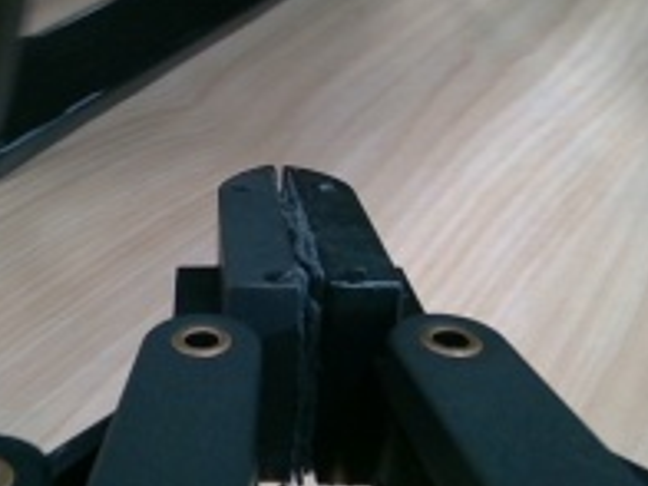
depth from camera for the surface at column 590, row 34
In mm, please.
390

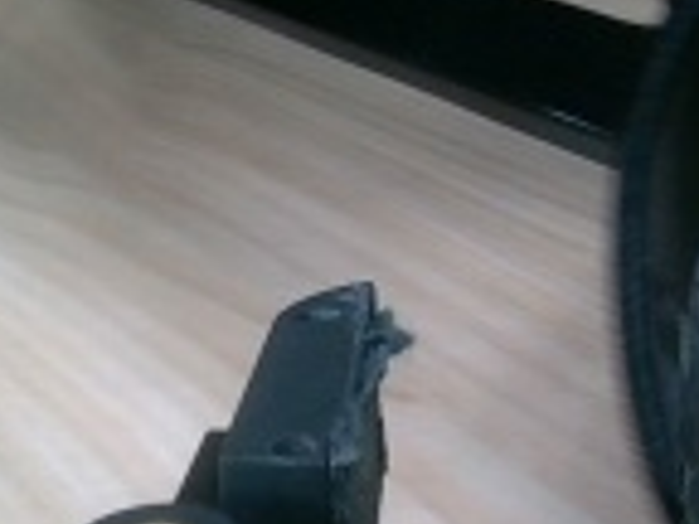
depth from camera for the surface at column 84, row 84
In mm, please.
334

